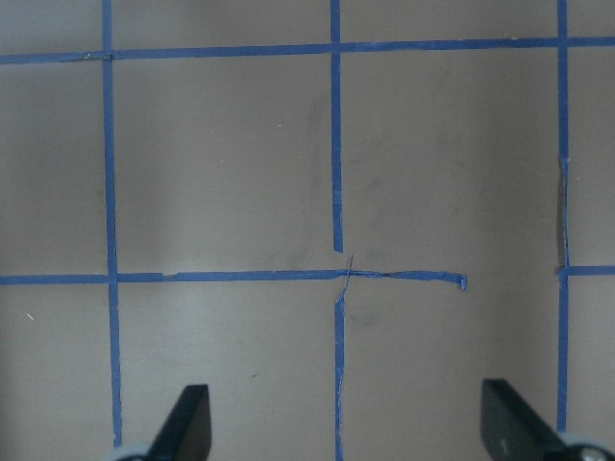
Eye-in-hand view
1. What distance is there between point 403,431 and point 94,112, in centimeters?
Around 47.7 centimeters.
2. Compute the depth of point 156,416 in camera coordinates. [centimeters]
About 48.9 centimeters from the camera.
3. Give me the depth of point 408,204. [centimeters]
About 47.0 centimeters from the camera.
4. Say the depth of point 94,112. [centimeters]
It's 47.5 centimeters away.
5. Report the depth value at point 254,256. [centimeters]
47.8 centimeters from the camera.
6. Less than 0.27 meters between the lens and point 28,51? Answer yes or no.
No
